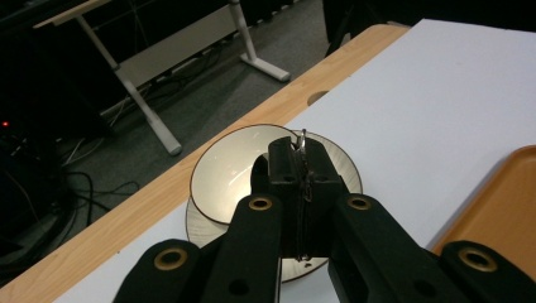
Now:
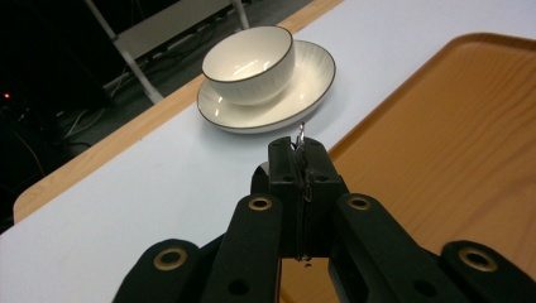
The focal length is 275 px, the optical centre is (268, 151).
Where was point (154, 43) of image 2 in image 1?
[157, 71]
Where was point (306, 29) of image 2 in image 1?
[320, 103]
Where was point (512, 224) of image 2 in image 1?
out of view
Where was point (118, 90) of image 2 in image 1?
[119, 116]
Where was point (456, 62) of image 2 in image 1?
[524, 186]
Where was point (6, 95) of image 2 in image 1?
[5, 123]
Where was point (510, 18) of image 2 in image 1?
out of view
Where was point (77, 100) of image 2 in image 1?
[77, 128]
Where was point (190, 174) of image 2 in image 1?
out of view
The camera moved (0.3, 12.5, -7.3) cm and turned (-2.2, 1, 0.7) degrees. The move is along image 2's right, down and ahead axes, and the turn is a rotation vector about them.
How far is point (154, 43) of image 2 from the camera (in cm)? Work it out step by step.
In image 1: (157, 71)
Lens distortion: small
Without the rotation = (157, 71) rotated by (2.2, -1, -0.7) degrees = (149, 60)
Parallax in y = 60 - 43 = 17 px
Pixels from centre = 60 - 151 = -91 px
Depth = (focal length * move down - pixels from centre * move ahead) / parallax = (275 * 12.5 - (-91) * (-7.3)) / 17 = (3437.5 - 664.3) / 17 = 2773.2 / 17 = 163.1 cm
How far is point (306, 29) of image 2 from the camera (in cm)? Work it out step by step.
In image 1: (320, 103)
Lens distortion: small
Without the rotation = (320, 103) rotated by (2.2, -1, -0.7) degrees = (315, 92)
Parallax in y = 92 - 29 = 63 px
Pixels from centre = 92 - 151 = -59 px
Depth = (focal length * move down - pixels from centre * move ahead) / parallax = (275 * 12.5 - (-59) * (-7.3)) / 63 = (3437.5 - 430.7) / 63 = 3006.8 / 63 = 47.7 cm
